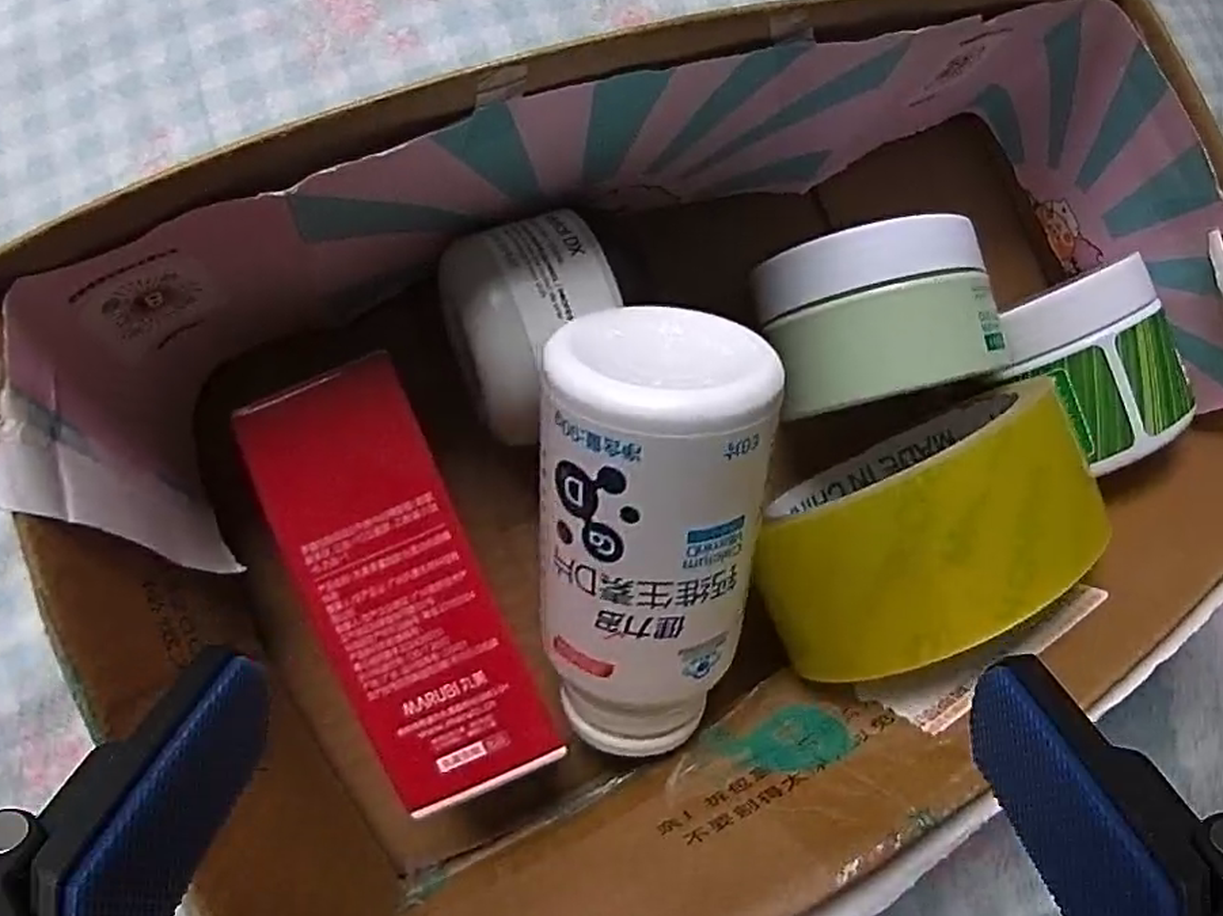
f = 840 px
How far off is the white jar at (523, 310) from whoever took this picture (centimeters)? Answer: 18.8 cm.
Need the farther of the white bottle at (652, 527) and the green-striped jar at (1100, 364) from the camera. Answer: The green-striped jar is the more distant one.
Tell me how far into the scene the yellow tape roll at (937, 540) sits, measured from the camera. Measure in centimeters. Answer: It's about 17.3 cm away.
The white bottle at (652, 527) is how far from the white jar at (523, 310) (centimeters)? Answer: It comes to 5.8 cm.
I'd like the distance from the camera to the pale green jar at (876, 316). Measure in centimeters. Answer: I'd estimate 20.1 cm.
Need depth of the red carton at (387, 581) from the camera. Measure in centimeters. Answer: 18.2 cm, roughly.
